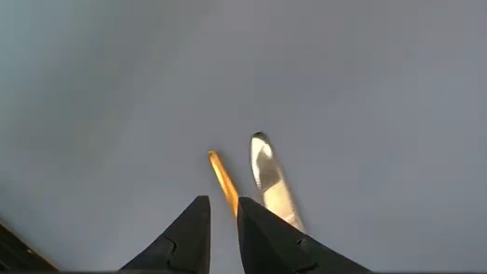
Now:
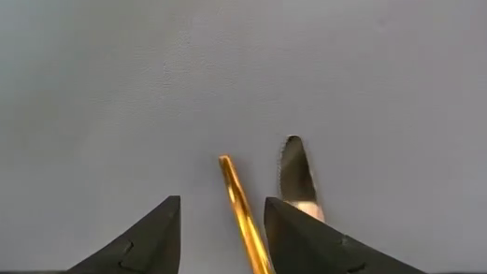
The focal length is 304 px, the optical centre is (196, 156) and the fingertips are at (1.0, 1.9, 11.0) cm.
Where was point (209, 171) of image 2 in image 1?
[202, 165]
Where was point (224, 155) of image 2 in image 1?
[211, 150]
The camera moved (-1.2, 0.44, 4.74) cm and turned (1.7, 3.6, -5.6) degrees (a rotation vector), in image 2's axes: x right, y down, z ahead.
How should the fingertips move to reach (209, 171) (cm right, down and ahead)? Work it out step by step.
In image 1: (202, 165)
Lens distortion: small
Corrected for the turn = (202, 165) rotated by (-1.7, -3.6, 5.6) degrees = (182, 174)
Disparity in x = 182 - 209 = -27 px
Pixels from centre = 182 - 196 = -14 px
Depth = (focal length * move right - pixels from centre * move ahead) / disparity = (304 * (-1.2) - (-14) * 4.74) / (-27) = (-364.8 - (-66.36)) / (-27) = -298.44 / (-27) = 11.1 cm
Right of the camera = (x - centre x) * depth / focal length = (209 - 196) * 11.1 / 304 = 0.5 cm
Down from the camera = (y - centre y) * depth / focal length = (171 - 156) * 11.1 / 304 = 0.5 cm
Offset = (right, down, depth) - fingertips = (0.5, 0.5, 11.1) - (1.0, 1.9, 11.0) = (-0.5, -1.4, 0.1) cm
Between the fingers? maybe
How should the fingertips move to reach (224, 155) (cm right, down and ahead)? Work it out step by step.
In image 1: (211, 150)
Lens distortion: small
Corrected for the turn = (211, 150) rotated by (-1.7, -3.6, 5.6) degrees = (192, 160)
Disparity in x = 192 - 224 = -32 px
Pixels from centre = 192 - 196 = -4 px
Depth = (focal length * move right - pixels from centre * move ahead) / disparity = (304 * (-1.2) - (-4) * 4.74) / (-32) = (-364.8 - (-18.96)) / (-32) = -345.84 / (-32) = 10.8 cm
Right of the camera = (x - centre x) * depth / focal length = (224 - 196) * 10.8 / 304 = 1.0 cm
Down from the camera = (y - centre y) * depth / focal length = (155 - 156) * 10.8 / 304 = 0.0 cm
Offset = (right, down, depth) - fingertips = (1.0, 0.0, 10.8) - (1.0, 1.9, 11.0) = (0.0, -1.9, -0.2) cm
Between the fingers? no
